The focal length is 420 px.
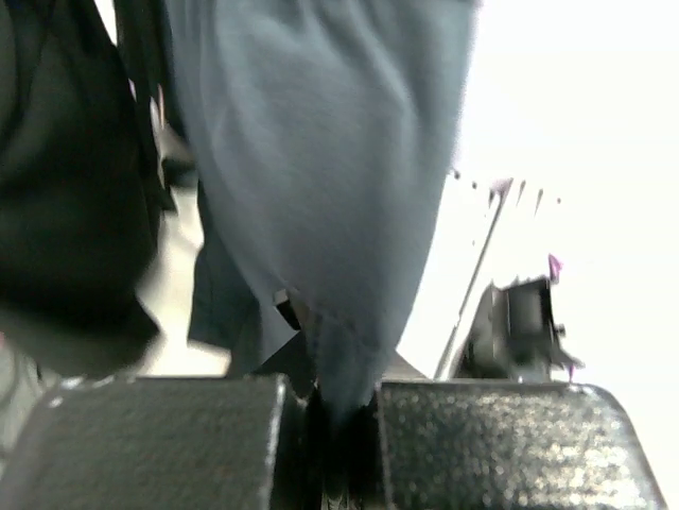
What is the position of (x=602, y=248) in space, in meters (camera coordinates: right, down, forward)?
(0.385, -0.012, 0.586)

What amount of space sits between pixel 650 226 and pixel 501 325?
1.304 feet

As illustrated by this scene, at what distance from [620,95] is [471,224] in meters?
0.231

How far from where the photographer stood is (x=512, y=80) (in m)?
0.531

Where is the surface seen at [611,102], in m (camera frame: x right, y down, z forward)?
(0.338, -0.188, 0.494)

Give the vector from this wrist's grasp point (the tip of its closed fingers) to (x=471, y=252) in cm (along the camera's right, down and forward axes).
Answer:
(18.2, -2.3, 39.9)

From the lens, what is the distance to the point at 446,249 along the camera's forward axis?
0.541 metres

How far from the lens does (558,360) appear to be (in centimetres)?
34.1

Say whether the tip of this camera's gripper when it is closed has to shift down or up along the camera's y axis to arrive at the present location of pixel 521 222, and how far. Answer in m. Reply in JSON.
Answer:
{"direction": "up", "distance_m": 0.066}

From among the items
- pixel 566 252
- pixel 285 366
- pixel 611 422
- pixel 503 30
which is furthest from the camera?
pixel 566 252

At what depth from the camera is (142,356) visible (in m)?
0.400

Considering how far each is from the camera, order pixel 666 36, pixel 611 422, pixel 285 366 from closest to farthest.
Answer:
1. pixel 611 422
2. pixel 285 366
3. pixel 666 36

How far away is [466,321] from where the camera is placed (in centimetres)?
49.0

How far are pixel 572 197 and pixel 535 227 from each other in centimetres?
9.8

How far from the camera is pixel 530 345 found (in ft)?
1.116

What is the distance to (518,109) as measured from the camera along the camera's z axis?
556 mm

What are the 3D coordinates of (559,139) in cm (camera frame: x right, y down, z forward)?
(30.9, -16.1, 56.0)

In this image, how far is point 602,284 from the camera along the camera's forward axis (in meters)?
0.552

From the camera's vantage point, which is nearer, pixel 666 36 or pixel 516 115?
pixel 666 36

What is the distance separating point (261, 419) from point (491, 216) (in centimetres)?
61.0

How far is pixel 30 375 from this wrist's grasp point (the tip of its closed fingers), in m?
0.356

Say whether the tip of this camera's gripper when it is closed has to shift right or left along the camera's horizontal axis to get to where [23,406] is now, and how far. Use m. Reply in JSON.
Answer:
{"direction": "left", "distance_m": 0.273}

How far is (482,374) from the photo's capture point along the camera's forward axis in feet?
1.440

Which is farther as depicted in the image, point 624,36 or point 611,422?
point 624,36

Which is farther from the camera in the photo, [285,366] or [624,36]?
[624,36]

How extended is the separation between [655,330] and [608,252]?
121mm

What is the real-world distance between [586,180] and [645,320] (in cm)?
20.8
